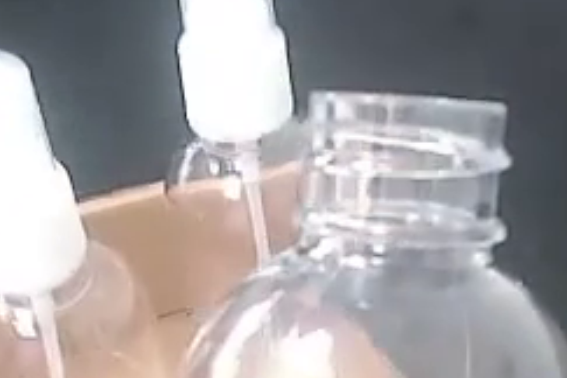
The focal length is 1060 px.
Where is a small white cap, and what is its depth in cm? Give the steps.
Pixel: (234, 54)
Edge pixels: (182, 30), (274, 18)
Size in pixels = √((274 − 182)² + (30 − 18)²) = 93 px
Physical size ≈ 1.8 cm
Depth = focal length × physical size / size in pixels = 1060 × 1.8 / 93 = 20.5 cm
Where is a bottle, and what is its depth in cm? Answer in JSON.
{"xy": [59, 318], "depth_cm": 21.2}
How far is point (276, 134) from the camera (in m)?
0.22
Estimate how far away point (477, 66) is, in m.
0.45
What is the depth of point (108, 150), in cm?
42.7
